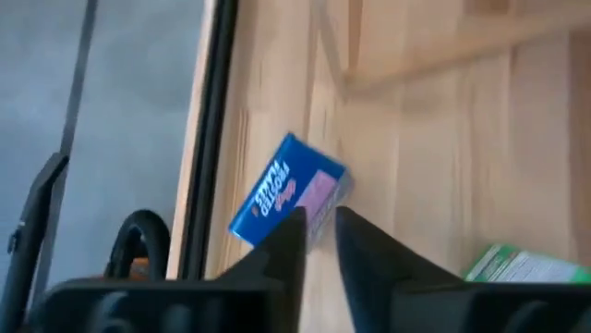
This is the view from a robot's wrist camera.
The side-to-side move that centers the gripper on the green cereal box @ (508, 264) is 13.6 centimetres right.
The horizontal offset in the image from the tool tip to the blue box @ (305, 179) is 0.6 centimetres left.
In the gripper's camera frame, the direction toward the green cereal box @ (508, 264) is down.
The green cereal box @ (508, 264) lies ahead of the gripper tips, along the gripper axis, by 7.4 centimetres.
To be level with the blue box @ (305, 179), the gripper must still advance 5.8 centimetres.
